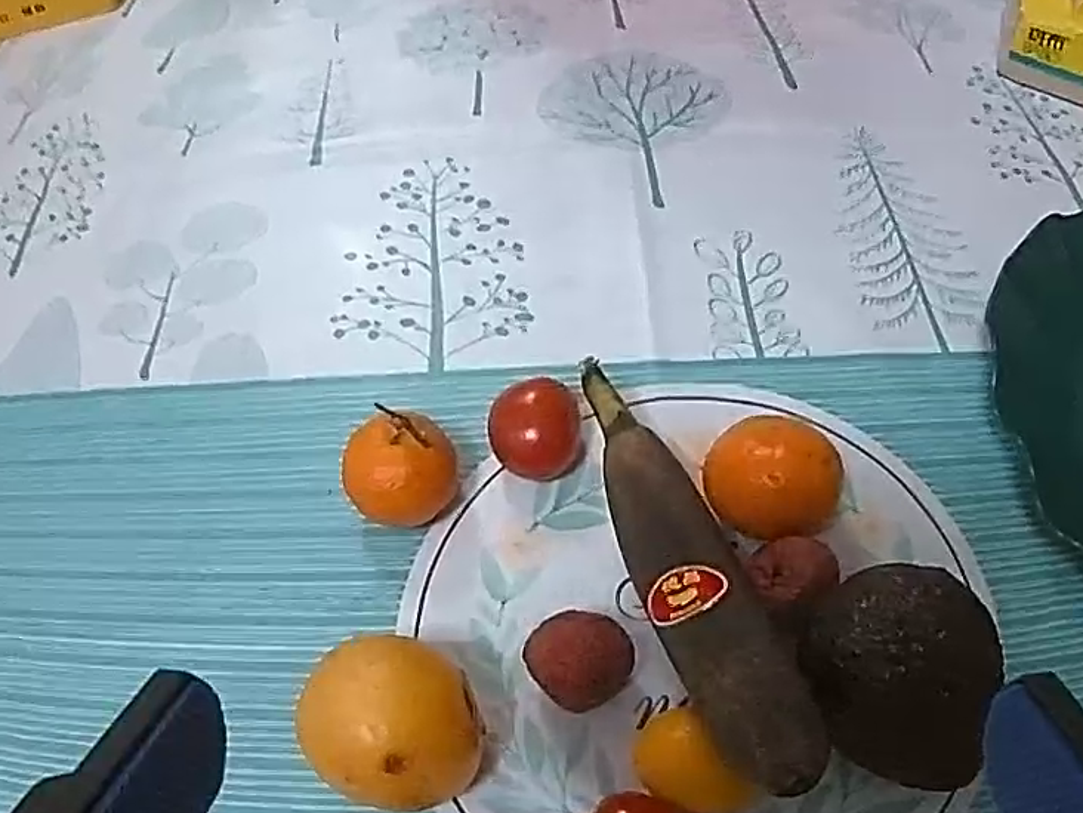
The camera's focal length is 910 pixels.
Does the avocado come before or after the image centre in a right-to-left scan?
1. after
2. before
2
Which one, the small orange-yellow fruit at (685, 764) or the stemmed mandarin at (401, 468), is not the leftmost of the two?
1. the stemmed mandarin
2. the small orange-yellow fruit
2
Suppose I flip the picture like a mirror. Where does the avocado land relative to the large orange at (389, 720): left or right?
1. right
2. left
2
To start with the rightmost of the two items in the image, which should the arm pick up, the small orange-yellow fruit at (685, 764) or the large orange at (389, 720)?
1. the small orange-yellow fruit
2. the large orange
1
